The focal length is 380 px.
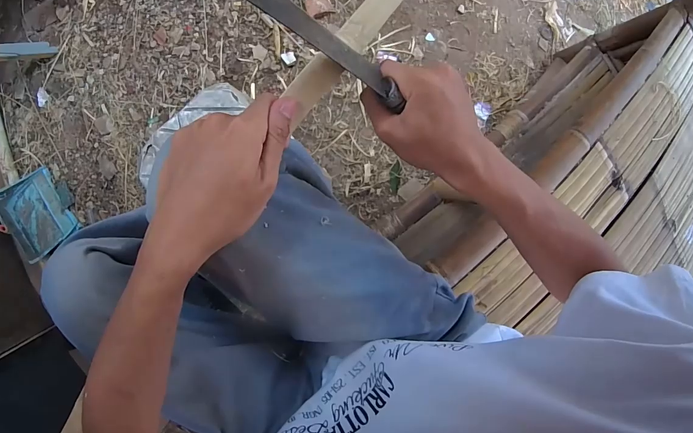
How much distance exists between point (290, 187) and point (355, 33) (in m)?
0.131

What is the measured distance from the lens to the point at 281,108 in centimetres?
23.9

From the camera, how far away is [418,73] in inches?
10.10

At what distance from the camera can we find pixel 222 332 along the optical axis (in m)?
0.344

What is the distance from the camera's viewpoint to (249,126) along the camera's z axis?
0.219 metres

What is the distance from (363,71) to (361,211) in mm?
936

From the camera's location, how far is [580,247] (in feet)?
0.960

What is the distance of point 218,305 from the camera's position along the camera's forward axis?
1.298 ft

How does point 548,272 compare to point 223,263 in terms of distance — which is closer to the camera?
point 223,263

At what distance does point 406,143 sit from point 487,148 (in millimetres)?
73

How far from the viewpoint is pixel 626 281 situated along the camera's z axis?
25.4cm

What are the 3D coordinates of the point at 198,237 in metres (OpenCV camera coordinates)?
(-0.087, 0.015, 0.212)

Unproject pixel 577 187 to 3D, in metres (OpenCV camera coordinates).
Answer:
(0.407, -0.038, 0.573)

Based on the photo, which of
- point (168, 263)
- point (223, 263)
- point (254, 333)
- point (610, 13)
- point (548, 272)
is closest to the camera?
point (168, 263)

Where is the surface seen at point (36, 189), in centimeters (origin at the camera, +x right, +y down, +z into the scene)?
(-114.7, -4.6, 103.7)

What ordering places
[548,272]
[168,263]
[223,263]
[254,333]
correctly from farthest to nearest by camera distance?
[254,333]
[548,272]
[223,263]
[168,263]

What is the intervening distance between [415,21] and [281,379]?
1192mm

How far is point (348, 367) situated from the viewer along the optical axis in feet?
1.127

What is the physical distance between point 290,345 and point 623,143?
678mm

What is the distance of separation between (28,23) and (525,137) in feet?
6.407

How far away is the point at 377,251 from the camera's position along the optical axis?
34.7 cm

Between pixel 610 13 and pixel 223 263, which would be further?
pixel 610 13

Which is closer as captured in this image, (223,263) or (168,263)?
(168,263)
